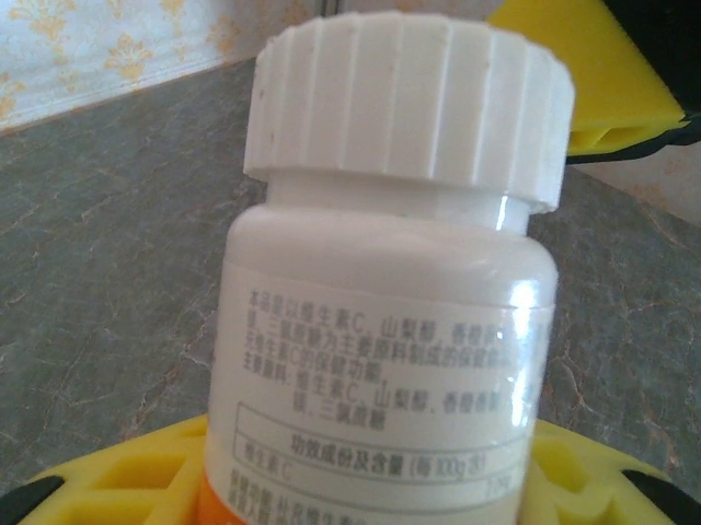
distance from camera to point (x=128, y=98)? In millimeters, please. 502 millimeters.
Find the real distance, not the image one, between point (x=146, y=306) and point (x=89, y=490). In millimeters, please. It's about 280 millimeters.
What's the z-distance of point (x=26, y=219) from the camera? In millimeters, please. 354 millimeters from the camera.
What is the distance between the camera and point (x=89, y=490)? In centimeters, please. Depth: 5.9 centimeters.
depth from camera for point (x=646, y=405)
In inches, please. The depth is 12.8 inches.
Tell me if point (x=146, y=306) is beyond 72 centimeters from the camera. No
